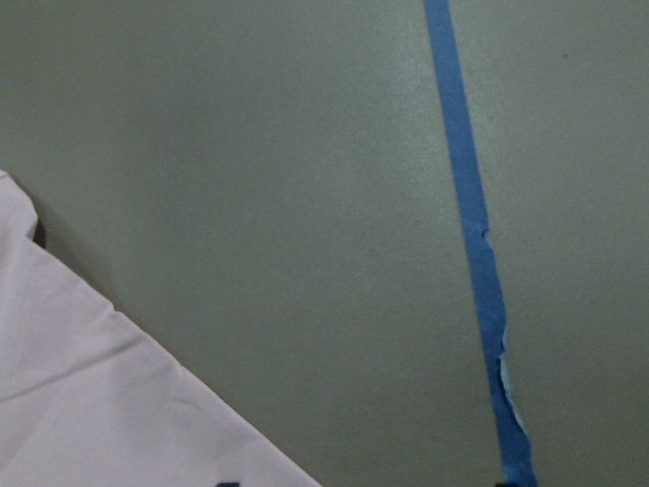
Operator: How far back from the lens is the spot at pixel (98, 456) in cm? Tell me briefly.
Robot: Roughly 17.6cm from the viewpoint.
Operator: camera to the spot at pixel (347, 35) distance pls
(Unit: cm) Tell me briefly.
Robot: 20.6cm from the camera.
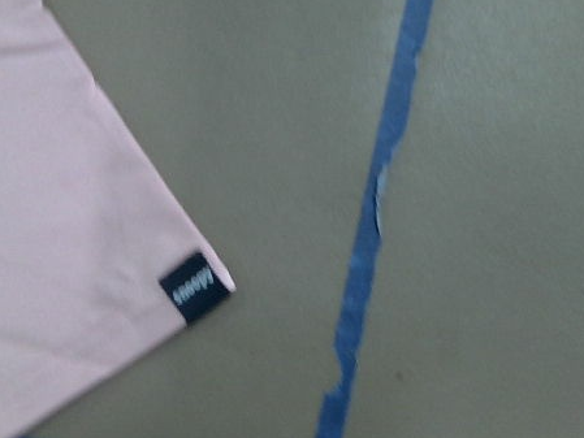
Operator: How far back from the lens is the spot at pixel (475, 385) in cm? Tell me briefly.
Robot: Roughly 22.1cm from the viewpoint.
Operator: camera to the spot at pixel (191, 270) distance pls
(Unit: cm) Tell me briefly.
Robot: 23.0cm from the camera.
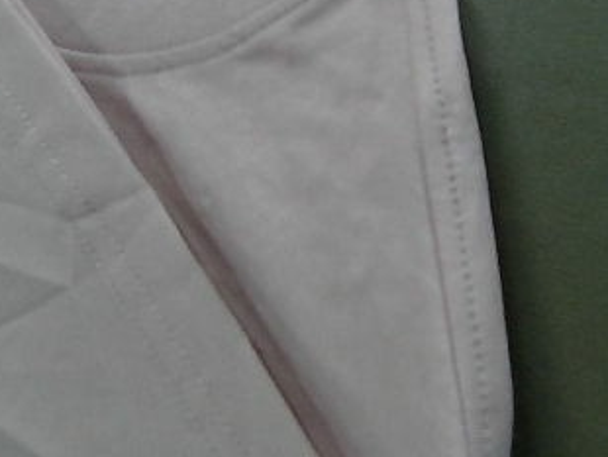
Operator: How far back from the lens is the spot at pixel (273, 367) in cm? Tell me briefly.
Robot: Roughly 20.5cm from the viewpoint.
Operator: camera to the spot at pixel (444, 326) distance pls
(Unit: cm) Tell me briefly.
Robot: 19.0cm from the camera.
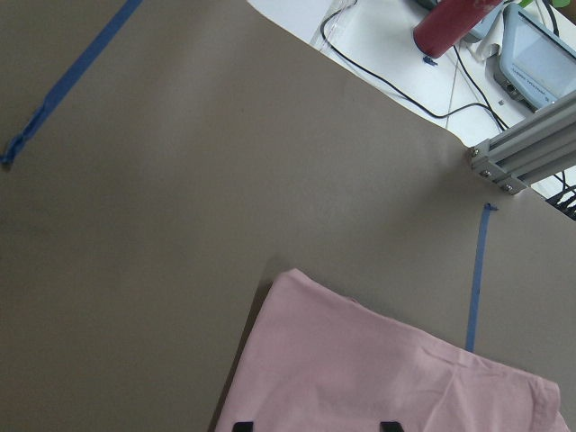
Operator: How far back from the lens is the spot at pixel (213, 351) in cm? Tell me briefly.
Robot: Roughly 28.6cm from the viewpoint.
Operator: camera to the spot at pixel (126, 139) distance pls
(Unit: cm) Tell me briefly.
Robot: 31.0cm from the camera.
